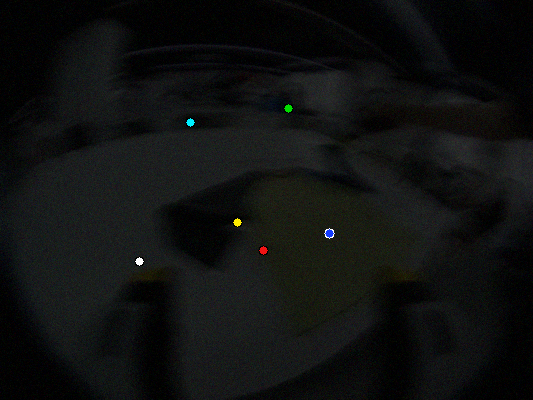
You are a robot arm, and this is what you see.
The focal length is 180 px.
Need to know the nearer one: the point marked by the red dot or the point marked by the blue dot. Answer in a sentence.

The nearer one is the point marked by the red dot.

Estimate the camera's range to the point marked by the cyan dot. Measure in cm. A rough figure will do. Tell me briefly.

Looks like 399 cm.

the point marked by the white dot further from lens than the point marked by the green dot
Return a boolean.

False

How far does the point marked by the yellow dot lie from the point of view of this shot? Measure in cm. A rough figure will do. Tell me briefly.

Roughly 33 cm from the viewpoint.

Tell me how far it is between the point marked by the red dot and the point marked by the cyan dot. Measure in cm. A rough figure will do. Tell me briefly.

Just about 479 cm.

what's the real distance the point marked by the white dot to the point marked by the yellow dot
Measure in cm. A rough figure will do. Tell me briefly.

About 20 cm, straight-line.

